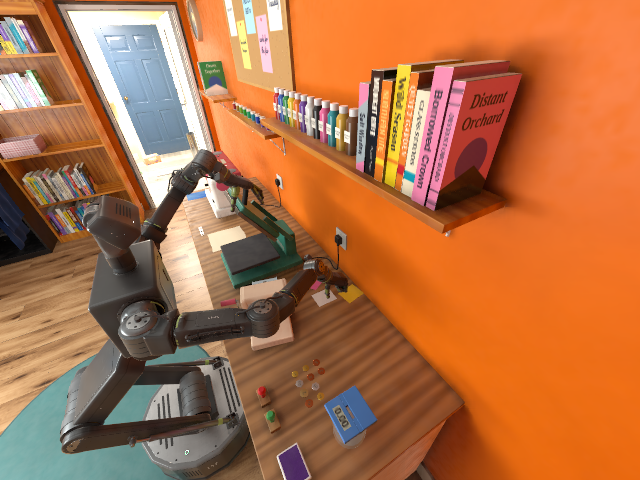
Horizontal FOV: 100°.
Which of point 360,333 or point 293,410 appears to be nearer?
point 293,410

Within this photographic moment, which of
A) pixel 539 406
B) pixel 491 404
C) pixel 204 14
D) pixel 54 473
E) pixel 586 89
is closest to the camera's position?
pixel 586 89

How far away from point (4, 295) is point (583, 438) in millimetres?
3760

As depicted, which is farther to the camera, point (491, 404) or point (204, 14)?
point (204, 14)

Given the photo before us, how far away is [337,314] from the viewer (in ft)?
3.731

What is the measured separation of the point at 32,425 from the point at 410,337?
2.134m

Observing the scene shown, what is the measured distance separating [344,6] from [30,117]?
3398 mm

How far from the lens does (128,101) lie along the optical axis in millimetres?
4644

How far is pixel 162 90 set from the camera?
15.730 feet

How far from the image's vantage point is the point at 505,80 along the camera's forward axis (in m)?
0.425

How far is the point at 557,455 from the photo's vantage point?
626 millimetres

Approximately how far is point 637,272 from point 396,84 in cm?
48.8

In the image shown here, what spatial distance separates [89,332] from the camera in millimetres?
2017

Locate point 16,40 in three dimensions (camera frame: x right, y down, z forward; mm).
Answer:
(-2414, -1587, 2150)

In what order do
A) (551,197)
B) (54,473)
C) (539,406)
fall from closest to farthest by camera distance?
(551,197) → (539,406) → (54,473)

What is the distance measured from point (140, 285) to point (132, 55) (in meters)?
5.397

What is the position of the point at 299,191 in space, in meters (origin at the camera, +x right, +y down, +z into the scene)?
(-0.117, -0.277, 1.542)

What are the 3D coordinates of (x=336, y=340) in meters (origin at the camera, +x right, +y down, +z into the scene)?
(0.063, 0.386, 1.039)

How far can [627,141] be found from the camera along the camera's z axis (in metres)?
0.376

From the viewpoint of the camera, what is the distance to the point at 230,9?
1.547 metres

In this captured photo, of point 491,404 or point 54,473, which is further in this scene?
point 54,473

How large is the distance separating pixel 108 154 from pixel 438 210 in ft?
11.150

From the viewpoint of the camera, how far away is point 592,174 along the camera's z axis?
1.375 feet
